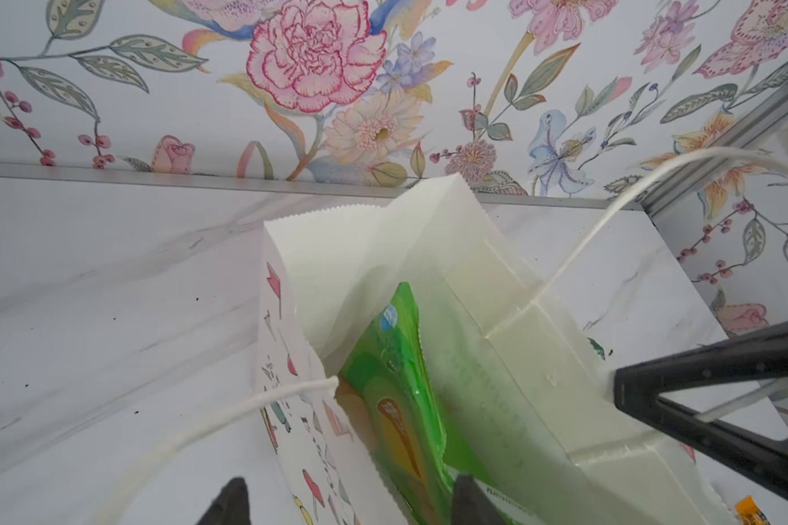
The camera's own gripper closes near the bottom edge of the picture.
Robot, is the paper bag at (609, 483) under 0.33 m from your finger tips? -> yes
